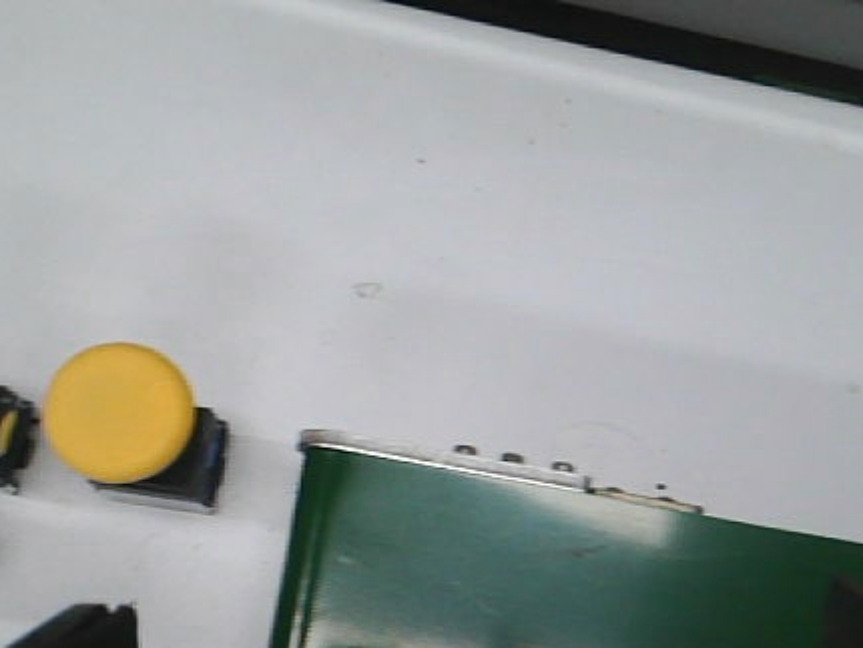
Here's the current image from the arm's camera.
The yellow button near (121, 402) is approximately 3.8 centimetres in width.
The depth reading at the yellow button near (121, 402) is 26.1 centimetres.
